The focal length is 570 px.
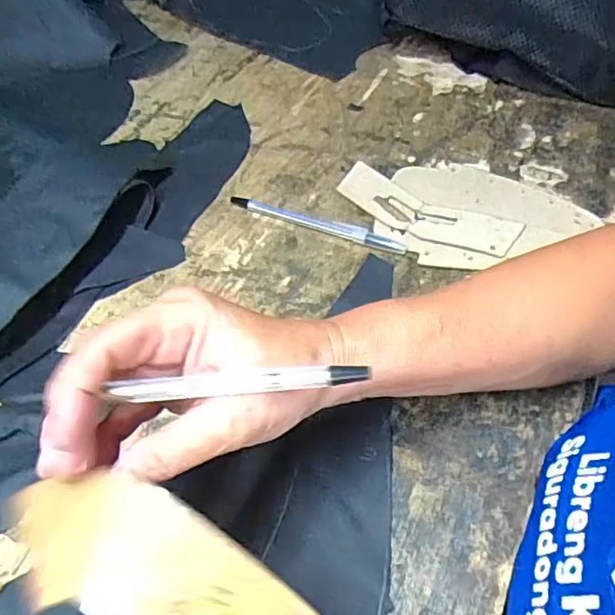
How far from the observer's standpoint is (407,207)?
438mm

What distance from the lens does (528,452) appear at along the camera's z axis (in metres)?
0.324

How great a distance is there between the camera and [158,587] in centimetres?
20.8

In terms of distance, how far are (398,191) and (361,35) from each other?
239 millimetres

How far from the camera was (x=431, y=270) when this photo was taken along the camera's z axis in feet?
1.329

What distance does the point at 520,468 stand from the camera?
31.9cm

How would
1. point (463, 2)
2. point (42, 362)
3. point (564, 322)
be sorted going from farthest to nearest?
1. point (463, 2)
2. point (42, 362)
3. point (564, 322)

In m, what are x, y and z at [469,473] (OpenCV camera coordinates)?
(0.092, 0.094, 0.321)

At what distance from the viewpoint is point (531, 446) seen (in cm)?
32.6

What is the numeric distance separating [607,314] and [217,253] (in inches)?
10.66

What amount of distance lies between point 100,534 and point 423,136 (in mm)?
399

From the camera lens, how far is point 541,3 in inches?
18.67

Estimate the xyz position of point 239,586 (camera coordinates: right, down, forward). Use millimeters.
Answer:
(-25, 101, 209)

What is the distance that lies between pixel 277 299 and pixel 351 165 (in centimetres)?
14.4

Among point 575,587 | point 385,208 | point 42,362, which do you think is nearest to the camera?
point 575,587

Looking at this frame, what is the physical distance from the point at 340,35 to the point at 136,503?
0.532 metres

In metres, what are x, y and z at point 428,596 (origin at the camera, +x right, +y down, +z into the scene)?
(0.061, 0.146, 0.286)

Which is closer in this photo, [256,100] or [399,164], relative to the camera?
[399,164]

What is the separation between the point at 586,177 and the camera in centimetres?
44.6

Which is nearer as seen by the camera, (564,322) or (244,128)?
(564,322)

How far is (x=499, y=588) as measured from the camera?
0.286 m

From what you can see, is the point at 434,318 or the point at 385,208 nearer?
the point at 434,318

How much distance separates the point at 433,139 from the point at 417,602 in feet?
1.174
